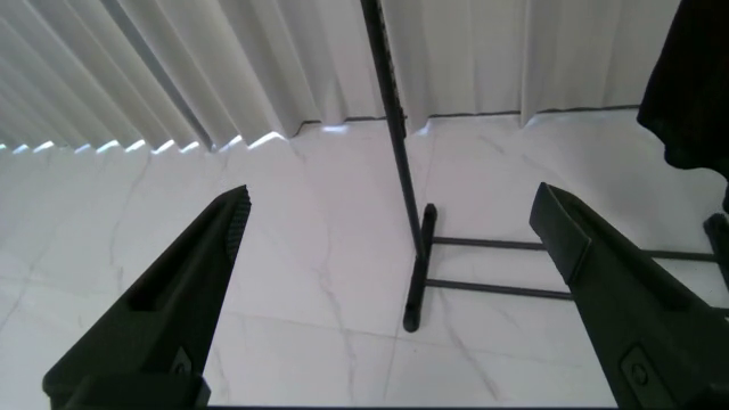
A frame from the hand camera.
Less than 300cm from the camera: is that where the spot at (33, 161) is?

Yep

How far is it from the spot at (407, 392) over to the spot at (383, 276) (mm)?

317

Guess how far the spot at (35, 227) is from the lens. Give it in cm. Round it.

163

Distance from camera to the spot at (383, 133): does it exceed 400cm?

Nope

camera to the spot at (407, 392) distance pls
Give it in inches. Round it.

34

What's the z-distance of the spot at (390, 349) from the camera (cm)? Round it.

93

